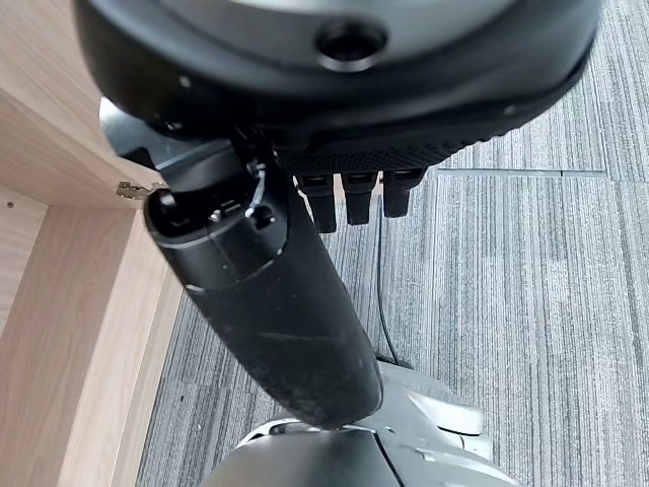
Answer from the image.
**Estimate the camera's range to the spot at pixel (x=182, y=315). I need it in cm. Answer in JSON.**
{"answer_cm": 61.0}

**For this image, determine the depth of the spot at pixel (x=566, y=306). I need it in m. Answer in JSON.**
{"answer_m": 0.510}

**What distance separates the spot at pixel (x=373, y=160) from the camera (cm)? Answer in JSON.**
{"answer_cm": 6.6}

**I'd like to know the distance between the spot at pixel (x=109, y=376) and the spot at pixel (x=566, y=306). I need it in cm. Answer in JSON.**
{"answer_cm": 79.2}

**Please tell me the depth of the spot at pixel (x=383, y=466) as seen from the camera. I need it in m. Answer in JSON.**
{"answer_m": 0.124}

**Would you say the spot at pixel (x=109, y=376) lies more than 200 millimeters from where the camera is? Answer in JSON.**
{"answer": true}

